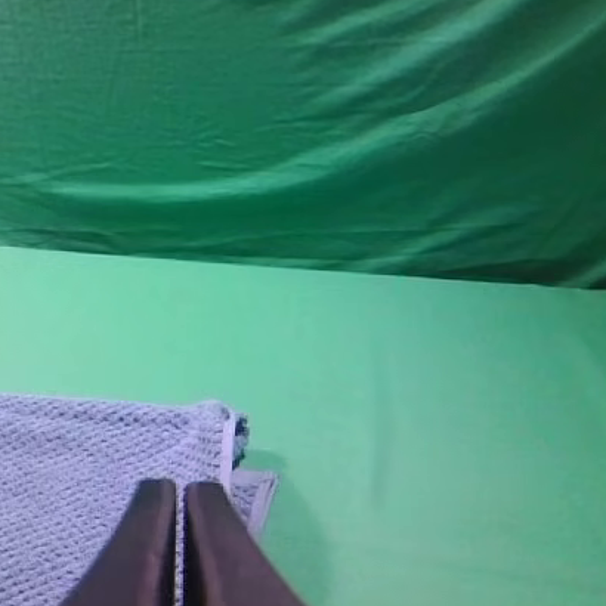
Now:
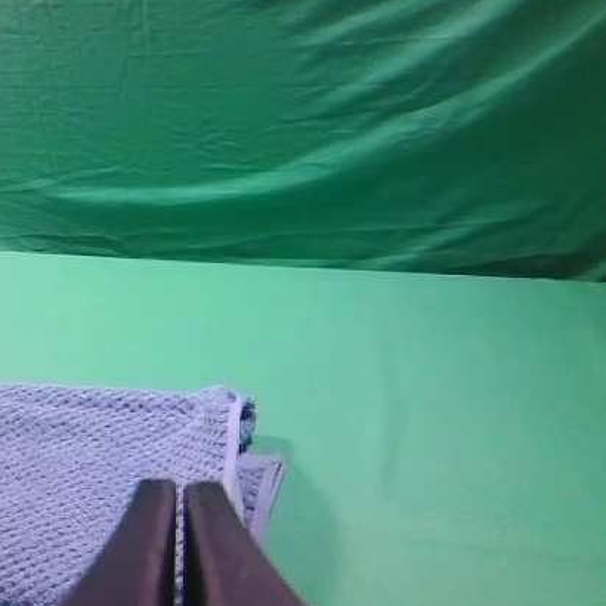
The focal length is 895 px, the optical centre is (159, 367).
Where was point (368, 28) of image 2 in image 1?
[364, 31]
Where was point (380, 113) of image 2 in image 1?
[374, 115]
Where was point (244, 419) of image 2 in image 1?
[237, 434]
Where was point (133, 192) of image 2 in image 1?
[126, 188]
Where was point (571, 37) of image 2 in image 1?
[566, 45]
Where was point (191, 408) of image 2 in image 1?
[185, 423]
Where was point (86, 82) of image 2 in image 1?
[79, 77]
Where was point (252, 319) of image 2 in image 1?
[244, 324]
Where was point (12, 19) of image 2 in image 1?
[4, 13]
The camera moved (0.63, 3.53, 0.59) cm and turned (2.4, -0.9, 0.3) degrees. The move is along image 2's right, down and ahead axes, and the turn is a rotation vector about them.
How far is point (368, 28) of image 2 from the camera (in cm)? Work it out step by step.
In image 1: (364, 31)
Lens distortion: small
Without the rotation = (364, 31) rotated by (-2.4, 0.9, -0.3) degrees = (374, 71)
Shift in y = 71 − 28 = 43 px
Pixels from centre = 71 − 367 = -296 px
Depth = (focal length × move down − pixels from centre × move ahead) ÷ shift = (895 × 3.53 − (-296) × 0.59) ÷ 43 = (3159.35 − (-174.64)) ÷ 43 = 3333.99 ÷ 43 = 77.5 cm
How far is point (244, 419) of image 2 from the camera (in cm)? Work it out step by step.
In image 1: (237, 434)
Lens distortion: small
Without the rotation = (237, 434) rotated by (-2.4, 0.9, -0.3) degrees = (252, 472)
Shift in y = 472 − 419 = 53 px
Pixels from centre = 472 − 367 = 105 px
Depth = (focal length × move down − pixels from centre × move ahead) ÷ shift = (895 × 3.53 − 105 × 0.59) ÷ 53 = (3159.35 − 61.95) ÷ 53 = 3097.4 ÷ 53 = 58.4 cm
